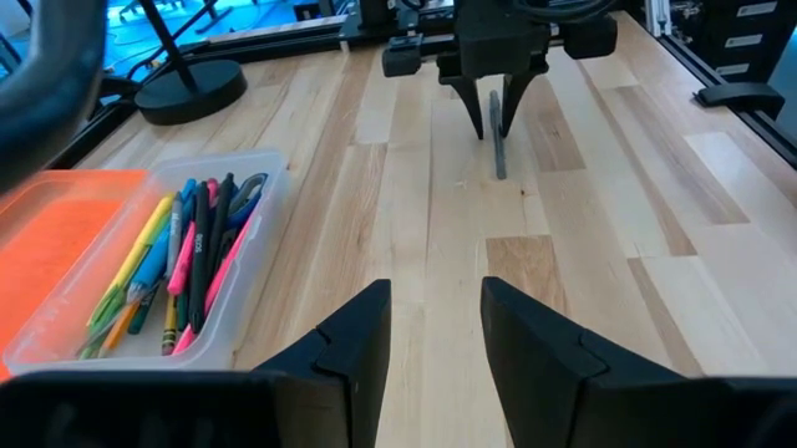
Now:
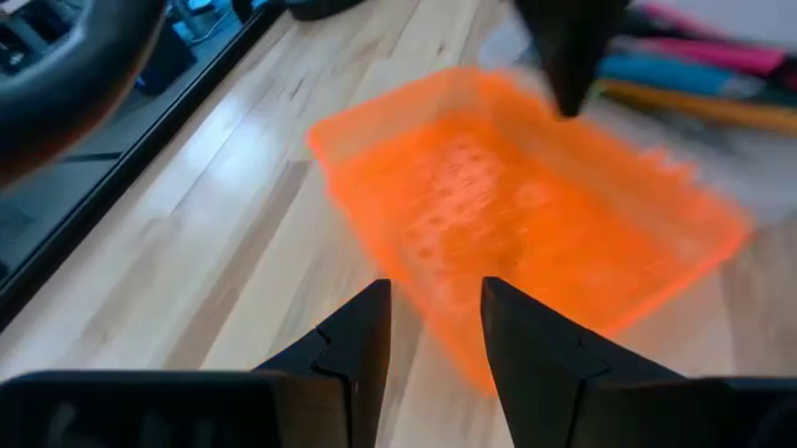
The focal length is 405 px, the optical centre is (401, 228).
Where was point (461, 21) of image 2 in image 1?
[309, 140]
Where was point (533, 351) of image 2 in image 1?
on the gripper
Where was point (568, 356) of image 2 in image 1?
on the gripper
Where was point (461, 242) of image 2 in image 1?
hidden
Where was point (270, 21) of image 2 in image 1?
[122, 119]
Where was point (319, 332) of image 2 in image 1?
on the gripper
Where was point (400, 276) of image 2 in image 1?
hidden
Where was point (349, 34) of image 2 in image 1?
[203, 142]
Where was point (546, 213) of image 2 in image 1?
hidden
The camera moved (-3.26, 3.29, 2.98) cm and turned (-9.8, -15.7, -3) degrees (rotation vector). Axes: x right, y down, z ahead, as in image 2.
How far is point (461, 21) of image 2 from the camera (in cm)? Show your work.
Match in image 1: (309, 140)
Lens distortion: small
Without the rotation = (309, 140) rotated by (9.8, 15.7, 3) degrees = (427, 65)
Disparity in y = 65 − 21 = 44 px
Pixels from centre = 65 − 228 = -163 px
Depth = (focal length × move down − pixels from centre × move ahead) / disparity = (405 × 3.29 − (-163) × 2.98) / 44 = (1332.45 − (-485.74)) / 44 = 1818.19 / 44 = 41.3 cm
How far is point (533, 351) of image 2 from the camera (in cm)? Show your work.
Match in image 1: it moves with the camera, so can't triangulate
Depth by eye ≈ 7.3 cm
